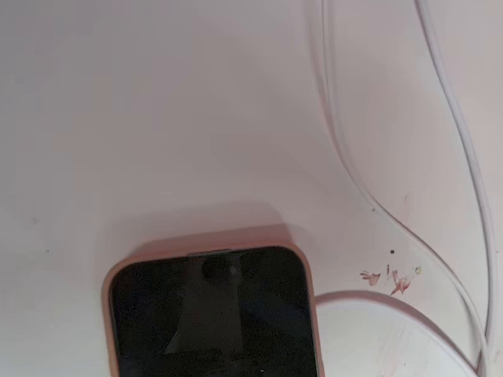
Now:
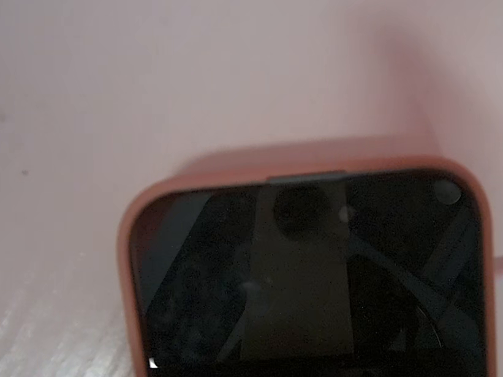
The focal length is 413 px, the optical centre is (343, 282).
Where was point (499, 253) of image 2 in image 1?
[323, 291]
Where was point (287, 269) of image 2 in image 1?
[204, 301]
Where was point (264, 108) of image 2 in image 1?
[190, 213]
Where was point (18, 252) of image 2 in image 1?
[39, 297]
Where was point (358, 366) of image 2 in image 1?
[246, 354]
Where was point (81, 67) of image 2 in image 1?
[83, 194]
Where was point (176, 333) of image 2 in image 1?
[139, 340]
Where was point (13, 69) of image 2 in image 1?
[43, 195]
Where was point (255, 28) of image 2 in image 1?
[184, 172]
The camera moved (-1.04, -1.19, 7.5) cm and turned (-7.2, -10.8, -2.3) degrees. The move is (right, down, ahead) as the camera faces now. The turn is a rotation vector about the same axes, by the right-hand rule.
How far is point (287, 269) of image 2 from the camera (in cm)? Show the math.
Match in image 1: (204, 301)
Lens distortion: small
With the camera's turn undone = (204, 301) rotated by (7.2, 10.8, 2.3) degrees = (287, 245)
Shift in y = 245 − 269 = -24 px
Pixels from centre = 245 − 282 = -37 px
Depth = (focal length × move down − pixels from centre × move ahead) / shift = (413 × (-1.19) − (-37) × 7.5) / (-24) = (-491.47 − (-277.5)) / (-24) = -213.97 / (-24) = 8.9 cm
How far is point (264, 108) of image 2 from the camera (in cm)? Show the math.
Match in image 1: (190, 213)
Lens distortion: small, but non-square pixels can throw off triangulation
Estimated depth ≈ 8.8 cm
